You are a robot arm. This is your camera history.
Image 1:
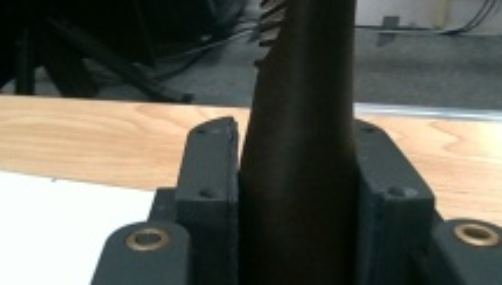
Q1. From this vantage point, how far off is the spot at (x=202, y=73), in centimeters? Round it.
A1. Looks like 153 cm.

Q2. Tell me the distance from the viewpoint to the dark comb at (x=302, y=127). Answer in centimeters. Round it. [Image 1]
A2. About 9 cm.

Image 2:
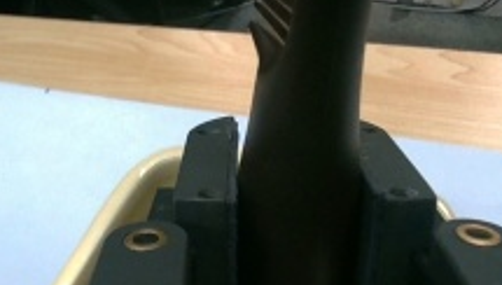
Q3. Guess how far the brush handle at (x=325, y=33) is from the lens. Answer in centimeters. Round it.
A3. The depth is 8 cm.

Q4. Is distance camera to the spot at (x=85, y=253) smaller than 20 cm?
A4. yes

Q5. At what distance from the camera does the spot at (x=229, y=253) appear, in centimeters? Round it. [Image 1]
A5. Estimated at 8 cm.

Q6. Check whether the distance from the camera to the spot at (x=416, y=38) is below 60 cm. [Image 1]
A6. no

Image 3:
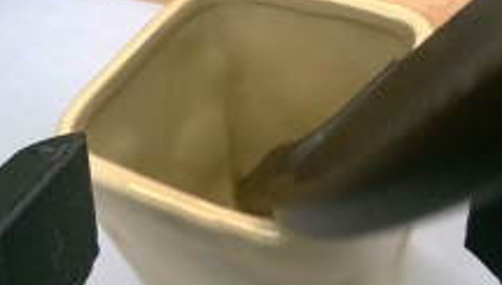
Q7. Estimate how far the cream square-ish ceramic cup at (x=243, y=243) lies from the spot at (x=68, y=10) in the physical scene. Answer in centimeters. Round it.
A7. Around 34 cm.

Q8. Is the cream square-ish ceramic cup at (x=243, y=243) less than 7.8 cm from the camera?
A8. no

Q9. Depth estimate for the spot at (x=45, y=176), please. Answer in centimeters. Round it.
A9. 8 cm from the camera.

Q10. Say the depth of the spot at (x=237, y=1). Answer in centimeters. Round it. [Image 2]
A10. 155 cm from the camera.

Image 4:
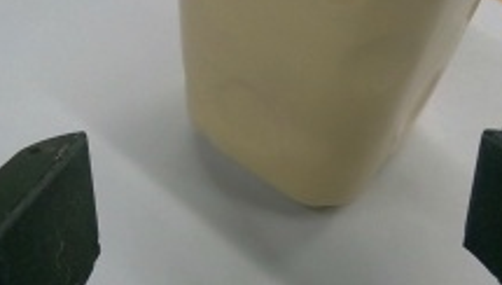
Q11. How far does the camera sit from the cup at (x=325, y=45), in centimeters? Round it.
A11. About 14 cm.

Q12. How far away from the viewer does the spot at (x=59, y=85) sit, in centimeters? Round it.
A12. The depth is 24 cm.

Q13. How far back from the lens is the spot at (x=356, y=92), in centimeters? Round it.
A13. 15 cm, roughly.

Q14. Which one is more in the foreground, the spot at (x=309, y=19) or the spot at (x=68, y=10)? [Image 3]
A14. The spot at (x=309, y=19) sits closer.

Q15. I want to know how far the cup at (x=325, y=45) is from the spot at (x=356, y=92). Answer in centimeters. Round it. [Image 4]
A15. I'd say 2 cm.

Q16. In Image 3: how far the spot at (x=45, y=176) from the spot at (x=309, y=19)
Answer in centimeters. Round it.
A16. Roughly 10 cm in a straight line.

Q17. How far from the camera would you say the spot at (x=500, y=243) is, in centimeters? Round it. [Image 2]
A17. That's 7 cm.

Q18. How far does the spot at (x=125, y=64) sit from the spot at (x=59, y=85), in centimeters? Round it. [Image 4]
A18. Best guess: 3 cm.

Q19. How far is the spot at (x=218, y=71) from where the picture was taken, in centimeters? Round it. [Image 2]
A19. About 37 cm.

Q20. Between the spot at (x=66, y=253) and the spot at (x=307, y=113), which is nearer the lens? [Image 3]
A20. That would be the spot at (x=66, y=253).

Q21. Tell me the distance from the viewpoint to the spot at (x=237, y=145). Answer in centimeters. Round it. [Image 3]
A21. Roughly 21 cm from the viewpoint.

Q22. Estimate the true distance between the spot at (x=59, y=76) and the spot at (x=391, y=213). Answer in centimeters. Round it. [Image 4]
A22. They're about 16 cm apart.

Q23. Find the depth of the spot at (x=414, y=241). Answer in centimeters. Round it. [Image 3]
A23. 22 cm or so.

